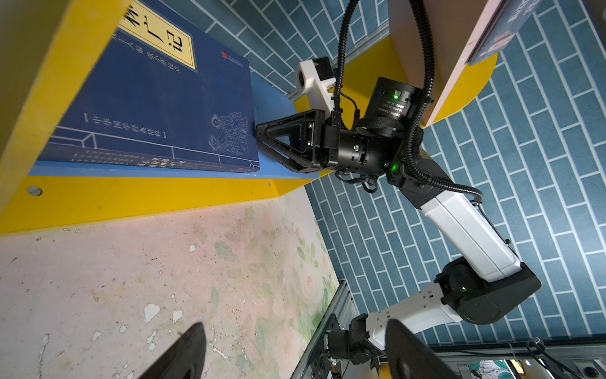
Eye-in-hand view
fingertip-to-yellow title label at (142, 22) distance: 22.7 centimeters
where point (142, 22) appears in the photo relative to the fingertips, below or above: above
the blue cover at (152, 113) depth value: 16.1 centimeters
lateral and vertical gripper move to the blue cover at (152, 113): 10.5 centimeters left; 7.5 centimeters up
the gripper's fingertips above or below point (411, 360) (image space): above
